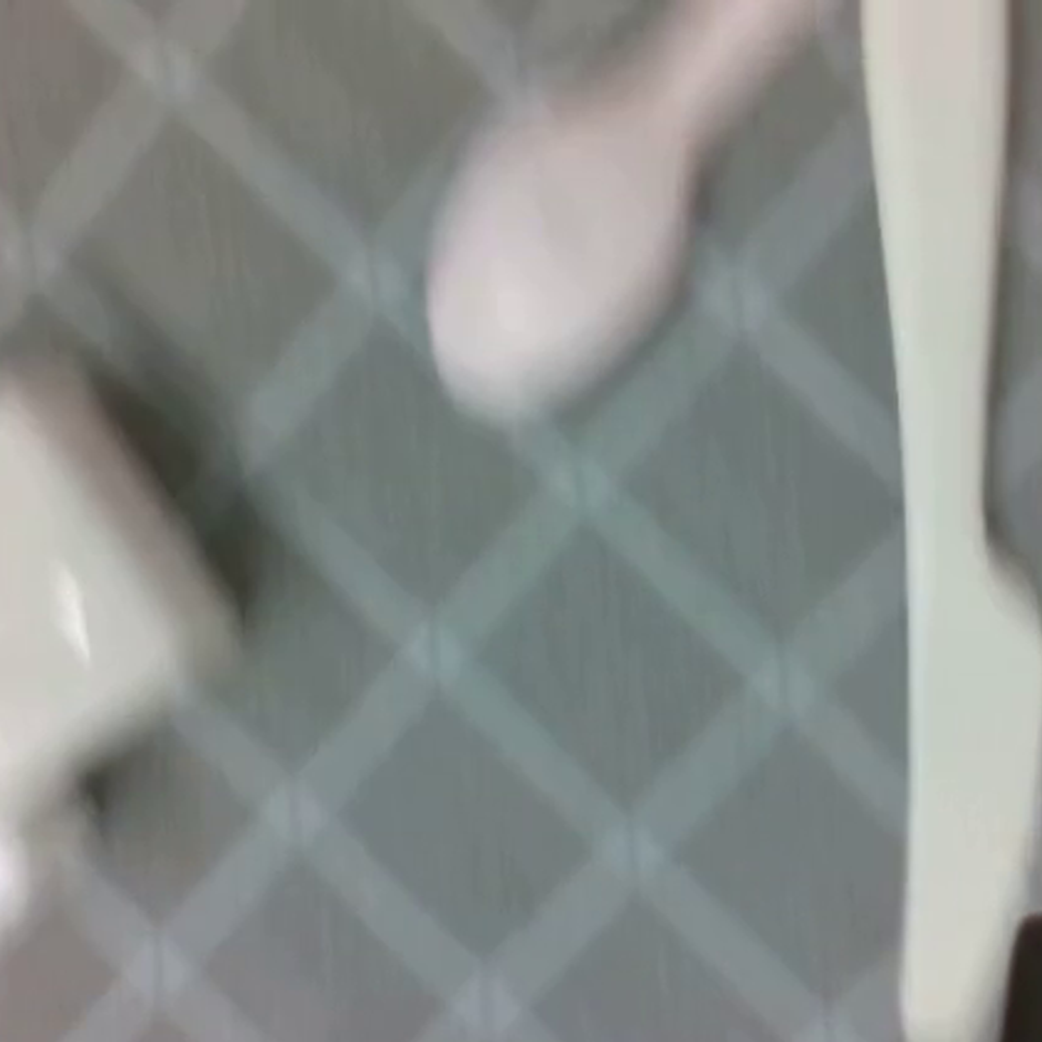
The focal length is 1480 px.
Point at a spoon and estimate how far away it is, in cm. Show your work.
Position in the image: (563, 228)
Opposite edges: (496, 129), (689, 229)
Size in pixels = √((689 − 496)² + (229 − 129)²) = 217 px
Real size ≈ 3.8 cm
Depth = focal length × real size ÷ size in pixels = 1480 × 3.8 ÷ 217 = 25.9 cm
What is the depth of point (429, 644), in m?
0.269
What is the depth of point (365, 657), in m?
0.271
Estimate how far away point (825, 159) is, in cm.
25.1
